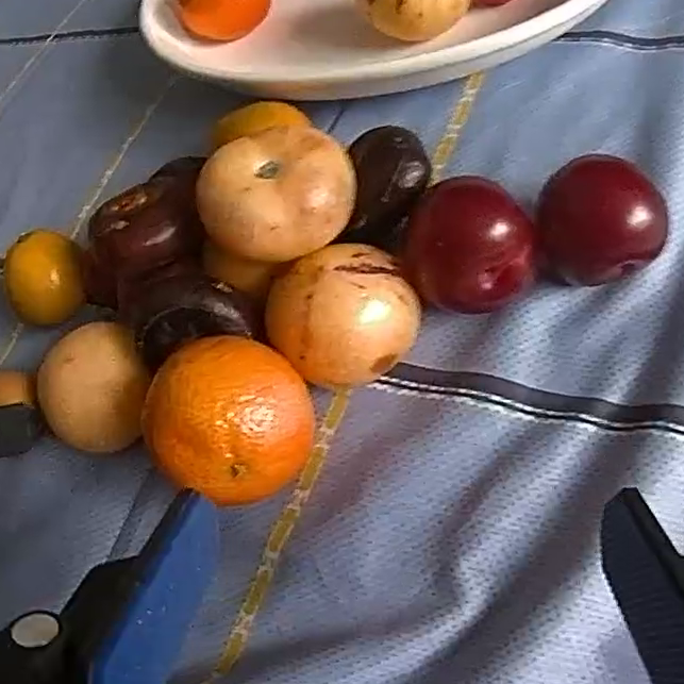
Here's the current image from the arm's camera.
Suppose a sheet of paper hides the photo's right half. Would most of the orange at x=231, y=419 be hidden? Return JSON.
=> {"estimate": "no"}
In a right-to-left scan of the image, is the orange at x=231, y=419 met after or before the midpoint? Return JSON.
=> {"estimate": "after"}
